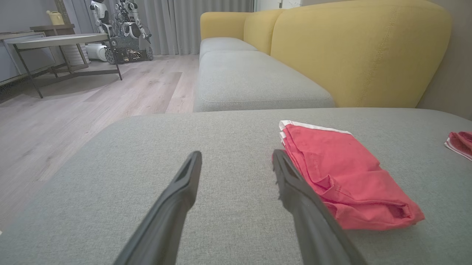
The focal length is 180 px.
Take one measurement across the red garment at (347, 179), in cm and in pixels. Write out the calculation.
Physical span ≈ 17.5 cm
Edges: (297, 122), (390, 228)
Span in pixels = sqrt((390 - 297)^2 + (228 - 122)^2) = 141 px
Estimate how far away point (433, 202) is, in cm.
23.9
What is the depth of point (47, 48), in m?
1.893
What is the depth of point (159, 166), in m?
0.297
